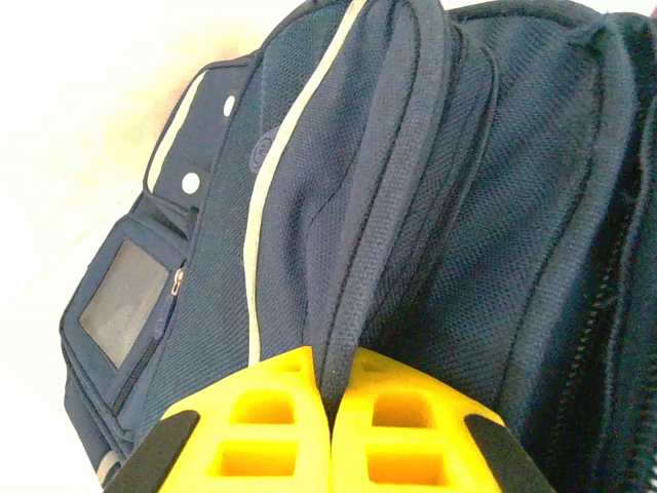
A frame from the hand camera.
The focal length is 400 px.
For this photo, is the spot at (x=511, y=90) or the spot at (x=186, y=15) closer to the camera? Return JSON.

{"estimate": "spot at (x=511, y=90)"}

how far away is the spot at (x=62, y=162) from the camera in this shot
Report lengths in m. Return JSON.

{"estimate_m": 0.367}

the spot at (x=357, y=367) vs the spot at (x=326, y=176), which is further away
Return JSON.

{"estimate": "spot at (x=326, y=176)"}

So how far away from us is the spot at (x=596, y=101) in this picture? Report lengths in m. Return JSON.

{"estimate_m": 0.092}

Along the viewing direction, how far away is the spot at (x=416, y=106)? Report lengths in m. Return JSON.

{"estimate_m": 0.077}

Give an estimate of the distance between the spot at (x=62, y=162) and the spot at (x=326, y=176). Report lengths in m. Return JSON.

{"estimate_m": 0.356}

